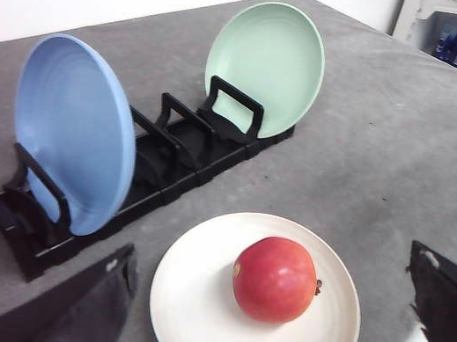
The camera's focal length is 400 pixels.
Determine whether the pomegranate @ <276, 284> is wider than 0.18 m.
no
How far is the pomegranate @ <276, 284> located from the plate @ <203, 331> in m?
0.089 m
